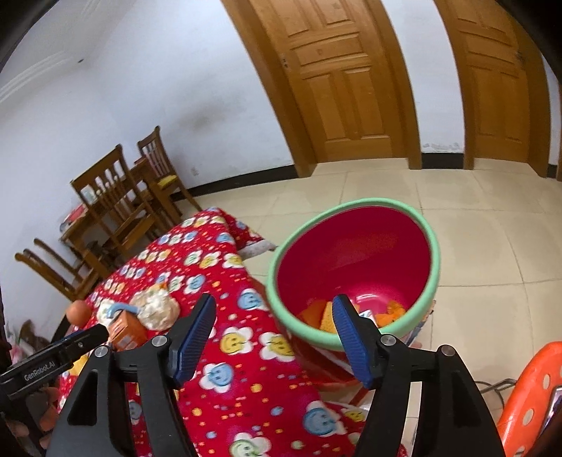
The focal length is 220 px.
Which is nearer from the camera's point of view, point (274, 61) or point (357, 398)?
point (357, 398)

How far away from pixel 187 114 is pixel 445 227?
2147mm

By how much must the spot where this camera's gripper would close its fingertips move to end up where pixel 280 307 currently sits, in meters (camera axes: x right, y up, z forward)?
(0.005, -0.045, 0.131)

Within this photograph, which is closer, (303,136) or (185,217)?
(303,136)

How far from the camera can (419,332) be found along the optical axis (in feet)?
1.910

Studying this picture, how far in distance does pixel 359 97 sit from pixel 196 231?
1525mm

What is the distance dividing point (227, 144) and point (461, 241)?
1.858 metres

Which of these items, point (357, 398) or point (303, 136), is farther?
point (303, 136)

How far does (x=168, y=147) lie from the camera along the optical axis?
6.570 feet

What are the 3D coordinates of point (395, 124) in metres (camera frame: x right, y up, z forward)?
(0.894, 0.867, 1.276)

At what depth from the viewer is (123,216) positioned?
112.0 centimetres

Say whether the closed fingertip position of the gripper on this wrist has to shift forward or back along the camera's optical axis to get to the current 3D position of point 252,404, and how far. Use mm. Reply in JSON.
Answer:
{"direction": "forward", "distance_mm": 23}

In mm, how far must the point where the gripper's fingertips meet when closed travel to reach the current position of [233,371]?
116

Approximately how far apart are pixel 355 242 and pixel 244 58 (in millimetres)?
1533

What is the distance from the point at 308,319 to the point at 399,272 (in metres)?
0.206

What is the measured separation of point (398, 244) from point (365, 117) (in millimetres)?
1458

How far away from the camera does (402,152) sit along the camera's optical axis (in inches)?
54.97

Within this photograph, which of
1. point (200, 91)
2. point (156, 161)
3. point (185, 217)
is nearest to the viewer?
point (200, 91)

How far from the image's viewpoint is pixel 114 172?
99.8cm

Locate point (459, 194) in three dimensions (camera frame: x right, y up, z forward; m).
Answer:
(1.094, 0.276, 0.929)

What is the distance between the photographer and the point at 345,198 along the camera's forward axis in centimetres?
131.6

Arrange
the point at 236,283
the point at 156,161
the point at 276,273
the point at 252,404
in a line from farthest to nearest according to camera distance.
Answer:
1. the point at 156,161
2. the point at 276,273
3. the point at 236,283
4. the point at 252,404

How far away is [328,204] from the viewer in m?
1.332

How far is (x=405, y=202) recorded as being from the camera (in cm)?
108.0

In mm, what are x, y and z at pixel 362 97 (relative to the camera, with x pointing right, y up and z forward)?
(632, 1048, 1244)

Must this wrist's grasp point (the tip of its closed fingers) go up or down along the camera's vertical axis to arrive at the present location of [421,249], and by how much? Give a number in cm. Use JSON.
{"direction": "up", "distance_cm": 2.4}

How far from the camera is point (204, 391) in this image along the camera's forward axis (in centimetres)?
17.5
